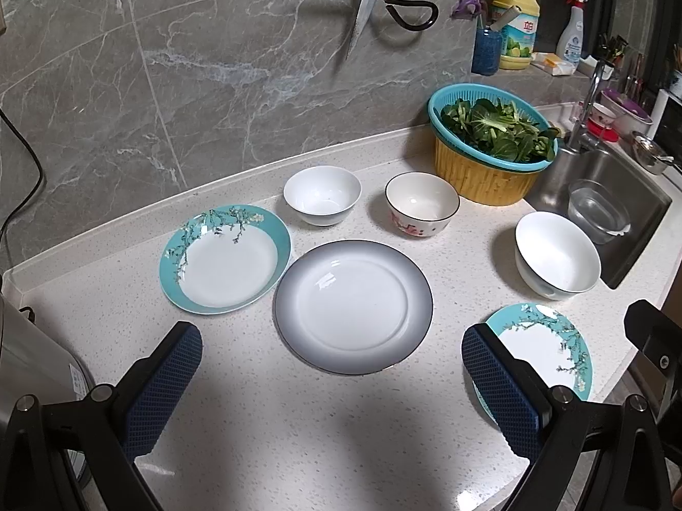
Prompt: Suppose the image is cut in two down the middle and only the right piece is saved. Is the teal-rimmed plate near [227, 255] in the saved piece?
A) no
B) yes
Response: A

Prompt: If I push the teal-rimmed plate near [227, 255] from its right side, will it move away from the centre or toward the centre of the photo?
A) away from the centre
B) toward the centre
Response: A

